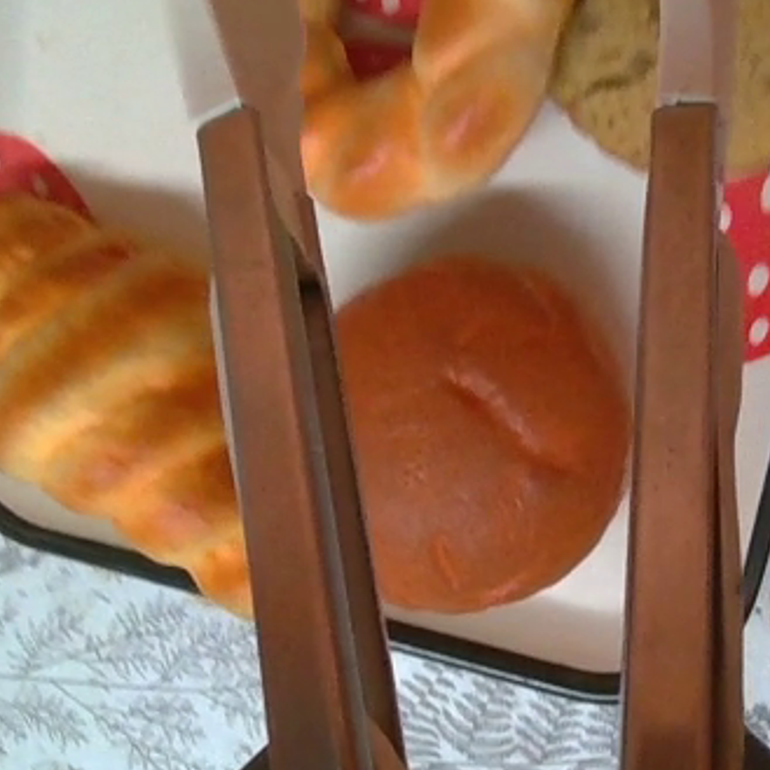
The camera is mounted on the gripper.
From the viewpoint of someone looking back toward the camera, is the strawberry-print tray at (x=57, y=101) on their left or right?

right

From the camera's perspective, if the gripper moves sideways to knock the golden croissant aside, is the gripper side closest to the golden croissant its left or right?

left

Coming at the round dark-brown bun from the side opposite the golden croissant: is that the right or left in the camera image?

right

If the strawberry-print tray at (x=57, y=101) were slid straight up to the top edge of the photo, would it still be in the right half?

no

